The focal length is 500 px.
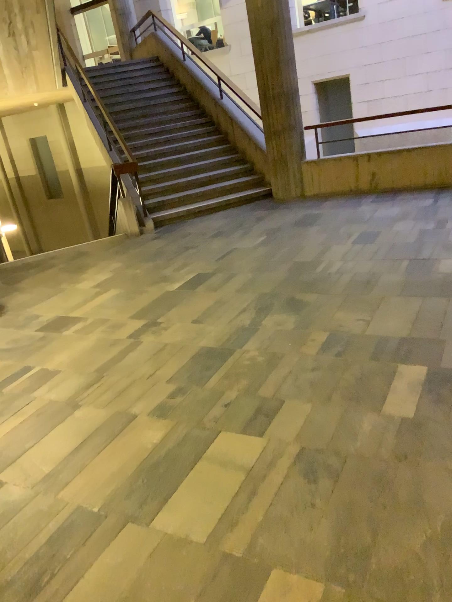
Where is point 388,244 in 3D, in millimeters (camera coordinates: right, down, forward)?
(1475, -450, 4516)

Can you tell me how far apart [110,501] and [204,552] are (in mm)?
519

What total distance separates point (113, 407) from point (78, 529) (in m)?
0.85

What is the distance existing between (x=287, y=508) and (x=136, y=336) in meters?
2.01

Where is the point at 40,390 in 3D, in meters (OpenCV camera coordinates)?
(-1.14, 0.59, 3.10)

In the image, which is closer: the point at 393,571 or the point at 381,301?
the point at 393,571

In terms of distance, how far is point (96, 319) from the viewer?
13.3ft

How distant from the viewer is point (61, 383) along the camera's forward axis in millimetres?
3127

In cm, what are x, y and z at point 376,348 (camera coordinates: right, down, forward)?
(87, 31, 286)

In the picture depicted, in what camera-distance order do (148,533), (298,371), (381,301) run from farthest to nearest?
(381,301) → (298,371) → (148,533)

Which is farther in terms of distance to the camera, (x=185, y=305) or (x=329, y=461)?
(x=185, y=305)

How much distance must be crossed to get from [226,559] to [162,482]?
51 centimetres

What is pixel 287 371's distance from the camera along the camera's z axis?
279cm

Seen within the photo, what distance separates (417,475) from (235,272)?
2.87 metres

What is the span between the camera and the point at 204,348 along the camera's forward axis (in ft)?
10.6

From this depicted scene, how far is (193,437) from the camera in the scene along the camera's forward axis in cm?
237

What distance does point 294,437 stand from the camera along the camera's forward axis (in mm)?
2236

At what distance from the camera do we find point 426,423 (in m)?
2.17

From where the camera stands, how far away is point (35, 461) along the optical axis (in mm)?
2432

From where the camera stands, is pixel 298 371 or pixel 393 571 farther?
pixel 298 371

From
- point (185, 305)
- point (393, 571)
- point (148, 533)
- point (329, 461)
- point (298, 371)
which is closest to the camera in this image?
point (393, 571)

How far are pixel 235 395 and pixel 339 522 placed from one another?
1.00 metres

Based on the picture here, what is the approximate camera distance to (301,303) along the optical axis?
3.65 meters
